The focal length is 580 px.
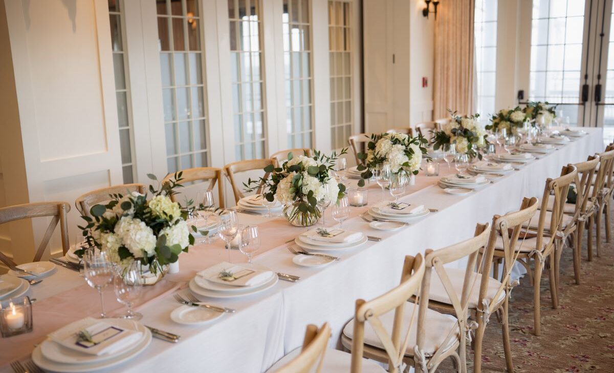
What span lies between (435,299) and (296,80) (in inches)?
179

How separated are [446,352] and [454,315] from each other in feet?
1.28

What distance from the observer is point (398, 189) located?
333 cm

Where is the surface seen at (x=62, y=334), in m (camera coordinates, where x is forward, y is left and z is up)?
(1.72, 0.73, -0.44)

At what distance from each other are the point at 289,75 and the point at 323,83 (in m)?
0.62

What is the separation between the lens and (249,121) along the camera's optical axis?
618 cm

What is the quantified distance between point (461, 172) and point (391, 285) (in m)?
1.77

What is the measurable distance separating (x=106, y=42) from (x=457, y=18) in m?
5.31

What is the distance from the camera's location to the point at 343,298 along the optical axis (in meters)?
2.48

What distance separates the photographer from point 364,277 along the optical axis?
2588 mm

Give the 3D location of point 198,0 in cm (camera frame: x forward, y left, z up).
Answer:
(547, 102, 175)

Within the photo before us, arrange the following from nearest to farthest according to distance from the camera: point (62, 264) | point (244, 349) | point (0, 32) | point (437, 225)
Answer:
point (244, 349) < point (62, 264) < point (437, 225) < point (0, 32)

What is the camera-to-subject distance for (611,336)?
11.3ft

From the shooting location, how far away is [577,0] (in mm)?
7535

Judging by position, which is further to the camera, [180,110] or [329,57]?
[329,57]

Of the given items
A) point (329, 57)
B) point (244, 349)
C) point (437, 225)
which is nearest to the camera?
point (244, 349)

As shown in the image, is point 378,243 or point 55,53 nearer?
point 378,243

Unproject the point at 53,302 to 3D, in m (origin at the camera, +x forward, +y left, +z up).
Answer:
(2.09, 0.92, -0.42)

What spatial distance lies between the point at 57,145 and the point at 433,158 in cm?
299

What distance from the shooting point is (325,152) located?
743 cm

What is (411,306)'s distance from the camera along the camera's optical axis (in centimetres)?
263

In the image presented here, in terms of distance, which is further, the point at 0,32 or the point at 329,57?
the point at 329,57

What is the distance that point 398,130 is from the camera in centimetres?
642
